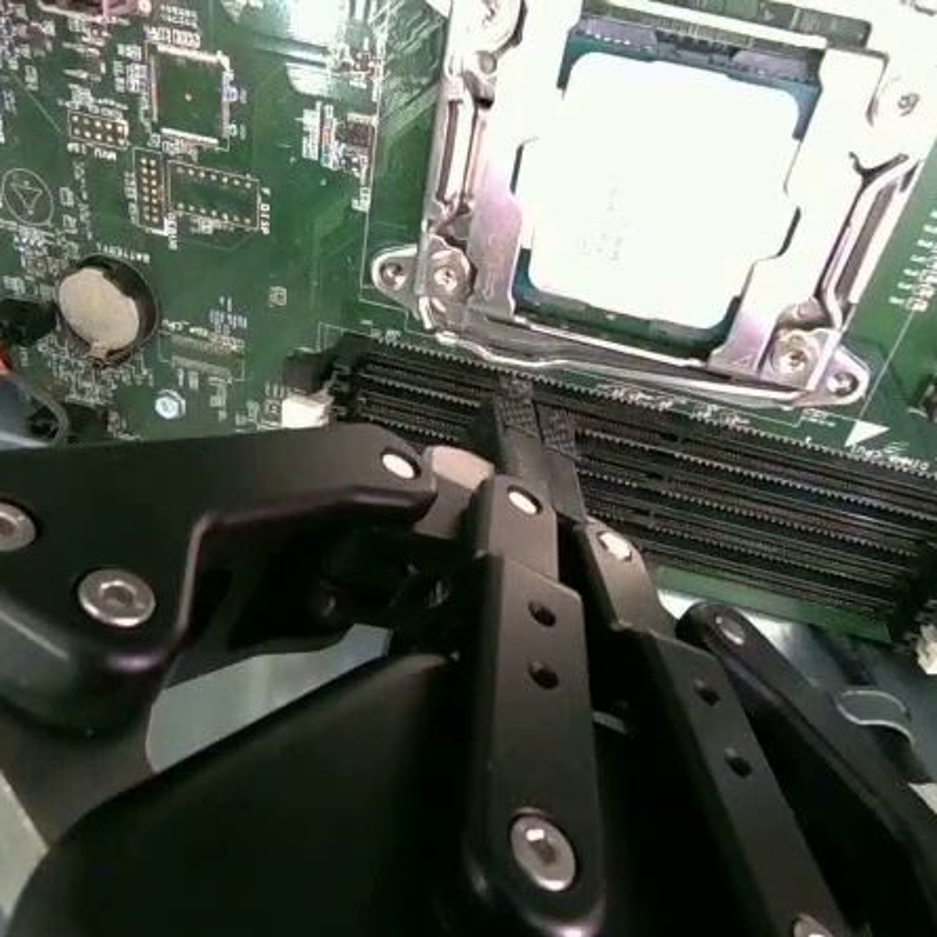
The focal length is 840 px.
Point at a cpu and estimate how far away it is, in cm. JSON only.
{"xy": [655, 190], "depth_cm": 14.7}
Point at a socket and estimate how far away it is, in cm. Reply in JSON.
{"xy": [476, 211], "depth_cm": 15.7}
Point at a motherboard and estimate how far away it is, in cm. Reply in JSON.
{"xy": [205, 127], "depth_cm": 16.6}
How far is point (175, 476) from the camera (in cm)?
8.9
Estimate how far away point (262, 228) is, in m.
0.18
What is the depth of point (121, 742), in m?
0.07
